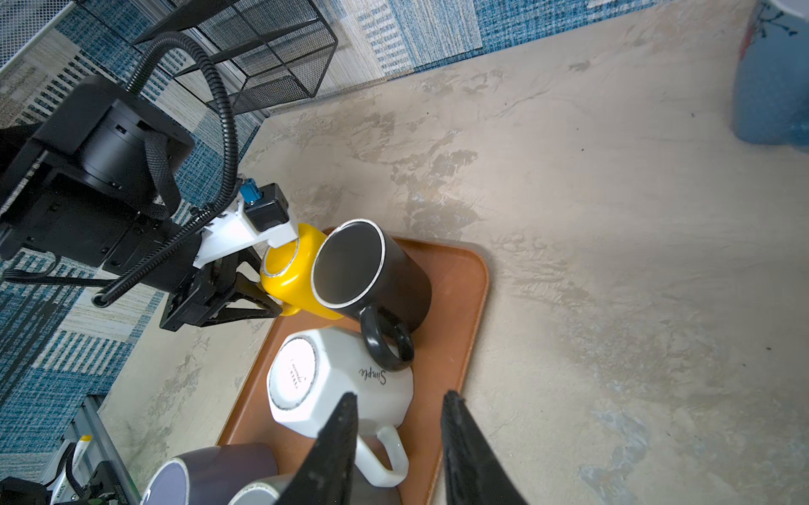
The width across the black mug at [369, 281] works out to 7cm.
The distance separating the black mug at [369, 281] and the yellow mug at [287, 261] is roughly 11cm.
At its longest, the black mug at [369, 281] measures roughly 12cm.
